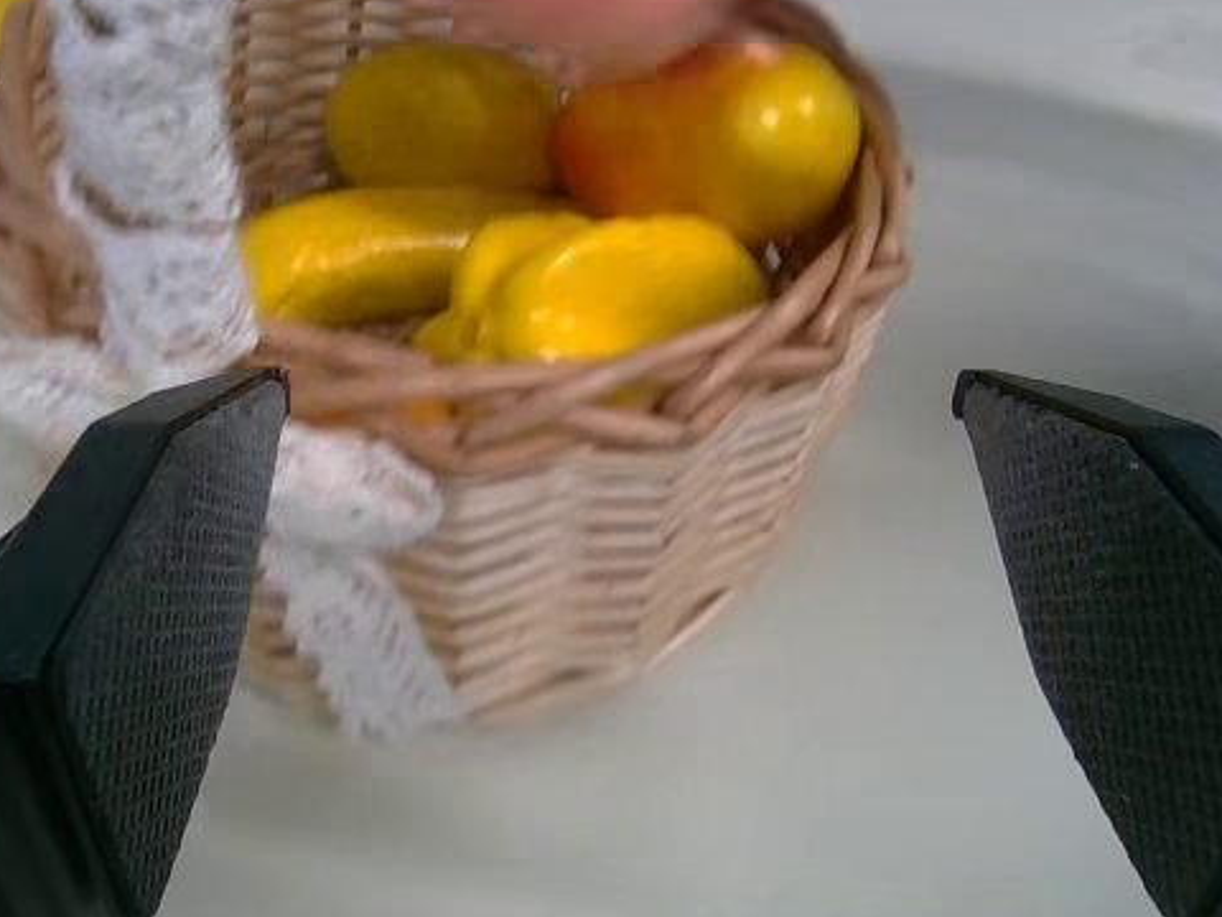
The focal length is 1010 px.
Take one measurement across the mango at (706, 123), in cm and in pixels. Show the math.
Physical size ~ 3.9 cm
Edge pixels: (706, 47), (706, 217)
Size in the image = 217 - 47 = 170 px
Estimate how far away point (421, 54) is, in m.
0.286
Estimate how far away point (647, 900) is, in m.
0.190
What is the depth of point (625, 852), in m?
0.195
